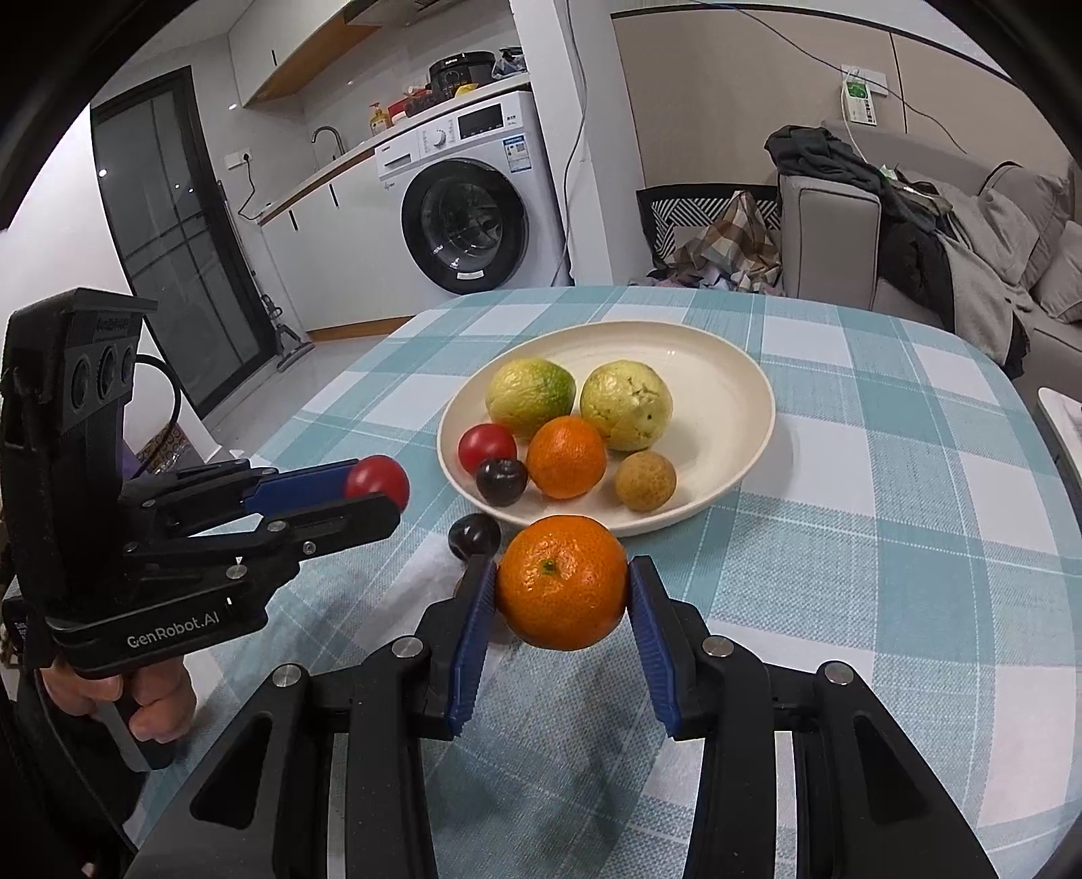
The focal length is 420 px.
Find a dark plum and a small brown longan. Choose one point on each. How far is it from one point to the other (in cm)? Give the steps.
Dark plum: pixel (502, 482), depth ≈ 20.1 cm
Small brown longan: pixel (646, 482), depth ≈ 18.0 cm
Difference across the image ≈ 6.6 cm
Depth difference = 20.1 - 18.0 = 2.1 cm
Straight-line distance = sqrt(difference across the image^2 + depth difference^2) = sqrt(6.6^2 + 2.1^2) = 6.9 cm
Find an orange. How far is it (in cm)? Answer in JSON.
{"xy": [563, 582], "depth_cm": 10.5}
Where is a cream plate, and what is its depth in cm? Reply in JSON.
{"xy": [738, 399], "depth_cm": 23.3}
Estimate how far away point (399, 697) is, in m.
0.06
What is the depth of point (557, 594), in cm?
10.4
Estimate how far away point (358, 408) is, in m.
0.35
